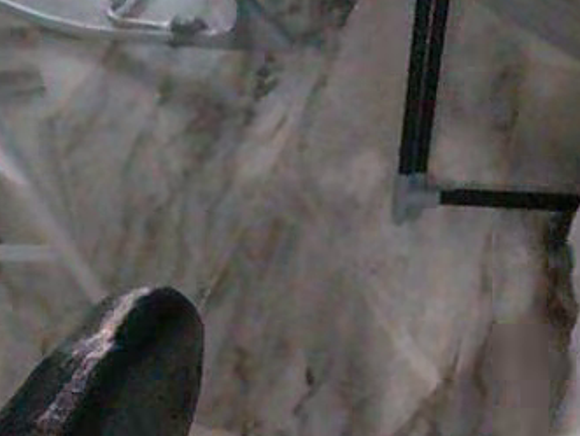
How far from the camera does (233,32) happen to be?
100.2 centimetres

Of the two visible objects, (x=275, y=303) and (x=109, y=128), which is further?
(x=109, y=128)

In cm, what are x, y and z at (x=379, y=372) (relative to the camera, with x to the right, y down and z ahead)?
(9.7, 16.8, 76.4)

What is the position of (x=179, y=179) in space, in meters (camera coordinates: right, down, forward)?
(-0.134, -0.045, 0.917)

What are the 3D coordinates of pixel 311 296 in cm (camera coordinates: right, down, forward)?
(2.5, 9.1, 82.0)

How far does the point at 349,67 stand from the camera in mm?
1043

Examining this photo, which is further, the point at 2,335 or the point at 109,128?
the point at 109,128

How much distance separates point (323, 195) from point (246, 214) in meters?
0.099

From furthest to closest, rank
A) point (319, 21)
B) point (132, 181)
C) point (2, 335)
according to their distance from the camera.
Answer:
point (319, 21), point (132, 181), point (2, 335)

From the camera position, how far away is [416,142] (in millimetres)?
816

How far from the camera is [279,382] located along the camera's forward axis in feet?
2.482

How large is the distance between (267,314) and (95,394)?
74.2cm

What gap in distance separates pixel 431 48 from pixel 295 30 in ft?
1.153

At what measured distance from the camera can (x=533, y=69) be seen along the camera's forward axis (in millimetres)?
1057

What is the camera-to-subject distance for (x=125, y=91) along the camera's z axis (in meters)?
1.001

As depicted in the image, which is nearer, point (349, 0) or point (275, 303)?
point (275, 303)

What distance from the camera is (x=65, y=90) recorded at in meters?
0.998

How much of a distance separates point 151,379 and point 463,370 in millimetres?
731

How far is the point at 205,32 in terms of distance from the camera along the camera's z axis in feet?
3.390

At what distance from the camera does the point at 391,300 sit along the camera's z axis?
819mm

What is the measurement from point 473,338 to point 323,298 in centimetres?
17.9

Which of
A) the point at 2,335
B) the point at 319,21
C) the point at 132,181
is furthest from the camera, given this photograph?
the point at 319,21

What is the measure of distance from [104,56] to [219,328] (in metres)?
0.449
